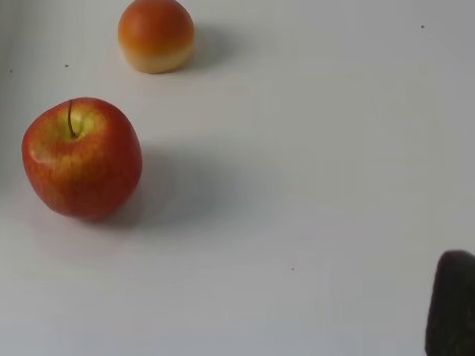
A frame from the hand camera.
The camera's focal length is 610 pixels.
> is it lined up with the apple seen at (80, 147) within 4.5 cm or not
Yes or no?
No
> The apple seen at (80, 147) is how far from the camera, in cm?
39.0
